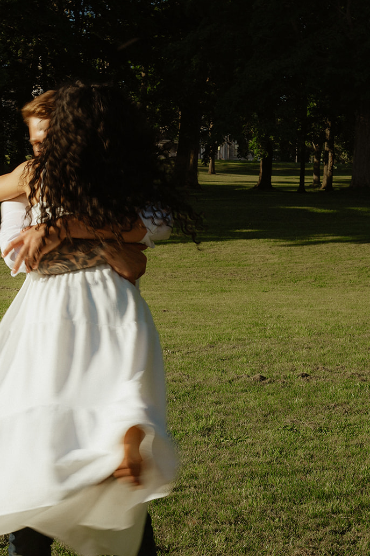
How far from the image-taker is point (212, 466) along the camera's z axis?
5.00 m

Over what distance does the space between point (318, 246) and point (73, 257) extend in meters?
19.9

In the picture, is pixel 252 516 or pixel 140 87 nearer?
pixel 252 516

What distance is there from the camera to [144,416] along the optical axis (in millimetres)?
2312

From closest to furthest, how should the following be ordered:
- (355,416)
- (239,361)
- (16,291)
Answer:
(355,416) → (239,361) → (16,291)

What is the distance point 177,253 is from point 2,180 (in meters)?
18.5

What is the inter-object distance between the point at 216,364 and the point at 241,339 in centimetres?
164

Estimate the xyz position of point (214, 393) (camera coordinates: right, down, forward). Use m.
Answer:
(0.28, 1.10, 6.94)

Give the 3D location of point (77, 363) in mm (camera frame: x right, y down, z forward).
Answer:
(-365, 292, 2442)

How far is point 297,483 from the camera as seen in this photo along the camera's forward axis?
186 inches

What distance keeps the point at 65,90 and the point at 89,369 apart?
1.02 m

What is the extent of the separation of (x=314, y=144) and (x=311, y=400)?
42.1 m

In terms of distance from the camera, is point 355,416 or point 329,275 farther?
point 329,275

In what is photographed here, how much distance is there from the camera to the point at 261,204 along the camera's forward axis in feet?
99.3

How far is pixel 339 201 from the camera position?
31482 mm

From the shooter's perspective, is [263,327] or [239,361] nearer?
[239,361]

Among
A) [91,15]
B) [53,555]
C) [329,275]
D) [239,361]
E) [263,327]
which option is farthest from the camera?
[91,15]

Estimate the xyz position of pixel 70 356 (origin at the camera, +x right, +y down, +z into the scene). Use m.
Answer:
(-0.39, 0.27, 2.46)

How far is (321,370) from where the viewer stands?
796 centimetres

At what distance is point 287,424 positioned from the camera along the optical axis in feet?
19.8

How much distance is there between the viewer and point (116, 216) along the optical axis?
2585 millimetres

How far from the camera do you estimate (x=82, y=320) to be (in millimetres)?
2504

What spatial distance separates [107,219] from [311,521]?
2461 millimetres
